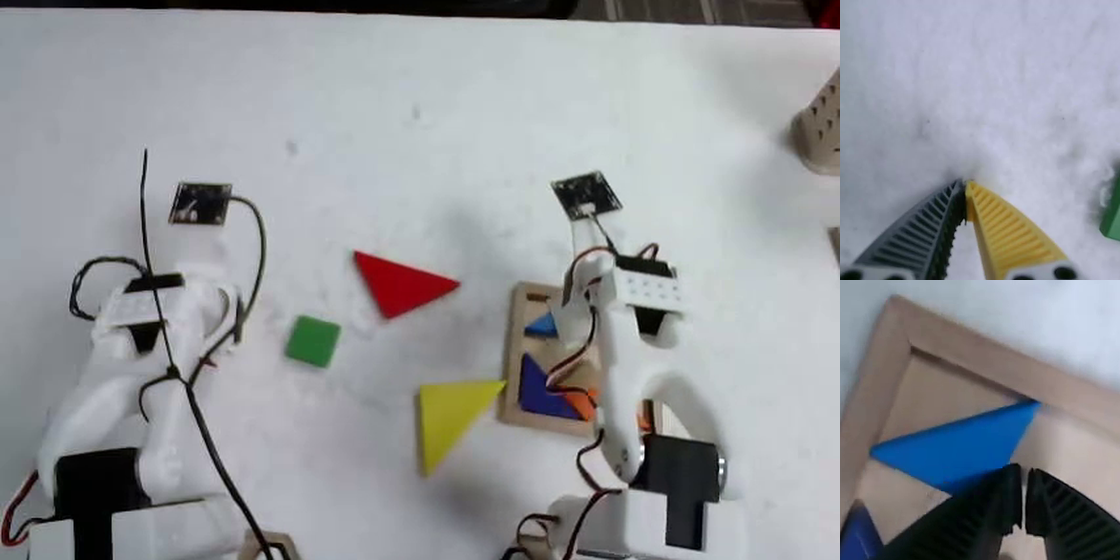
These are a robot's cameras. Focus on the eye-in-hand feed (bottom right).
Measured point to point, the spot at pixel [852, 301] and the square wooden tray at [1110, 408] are 7.5 centimetres apart.
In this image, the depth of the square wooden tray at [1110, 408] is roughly 11.8 centimetres.
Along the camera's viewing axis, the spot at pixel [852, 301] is 11.9 centimetres out.
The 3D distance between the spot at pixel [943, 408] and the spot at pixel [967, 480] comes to 2.2 centimetres.
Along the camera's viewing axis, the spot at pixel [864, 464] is 12.9 centimetres out.
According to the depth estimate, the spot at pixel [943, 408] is 12.4 centimetres from the camera.
